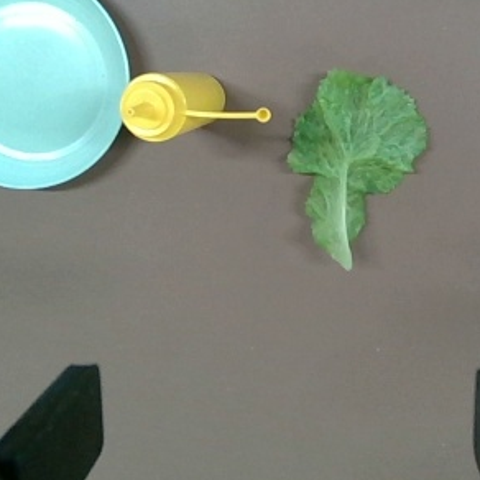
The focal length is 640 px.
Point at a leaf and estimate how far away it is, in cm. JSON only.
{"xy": [359, 137], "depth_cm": 56.9}
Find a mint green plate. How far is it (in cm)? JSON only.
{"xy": [15, 51], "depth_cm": 57.4}
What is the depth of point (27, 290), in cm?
61.2
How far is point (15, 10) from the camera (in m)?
0.569
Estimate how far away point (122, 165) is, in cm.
59.3
